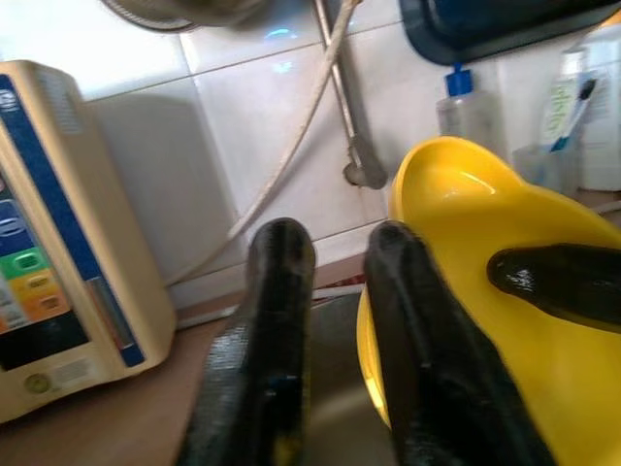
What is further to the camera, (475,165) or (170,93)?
(170,93)

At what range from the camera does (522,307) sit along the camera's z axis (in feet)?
0.567

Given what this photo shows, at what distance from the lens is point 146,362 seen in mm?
354

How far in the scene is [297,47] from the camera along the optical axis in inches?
18.96

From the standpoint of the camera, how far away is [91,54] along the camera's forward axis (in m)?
0.439

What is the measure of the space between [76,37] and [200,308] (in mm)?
346

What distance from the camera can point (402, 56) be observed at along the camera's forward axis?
510mm

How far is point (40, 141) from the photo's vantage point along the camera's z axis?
0.294 metres

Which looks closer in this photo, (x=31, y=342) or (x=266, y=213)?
(x=31, y=342)

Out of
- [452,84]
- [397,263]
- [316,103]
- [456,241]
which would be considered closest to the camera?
[397,263]

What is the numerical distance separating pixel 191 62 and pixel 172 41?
31 millimetres

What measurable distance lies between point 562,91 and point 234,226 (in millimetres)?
467

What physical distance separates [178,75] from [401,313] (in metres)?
0.477

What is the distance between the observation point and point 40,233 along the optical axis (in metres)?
0.306

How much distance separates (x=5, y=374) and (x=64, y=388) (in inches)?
1.81

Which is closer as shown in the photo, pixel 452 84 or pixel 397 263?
pixel 397 263

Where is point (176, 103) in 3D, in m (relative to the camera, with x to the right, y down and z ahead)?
(-0.164, -0.159, 0.466)

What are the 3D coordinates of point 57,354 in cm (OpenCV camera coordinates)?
(-21.7, 10.2, 33.0)

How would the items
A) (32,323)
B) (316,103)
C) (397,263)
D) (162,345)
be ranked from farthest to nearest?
(316,103)
(162,345)
(32,323)
(397,263)

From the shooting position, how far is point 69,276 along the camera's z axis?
0.318m

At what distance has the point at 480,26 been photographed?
468mm

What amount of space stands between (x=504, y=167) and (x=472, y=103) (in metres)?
0.362

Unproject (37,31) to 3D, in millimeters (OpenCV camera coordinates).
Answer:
(-303, -225, 424)
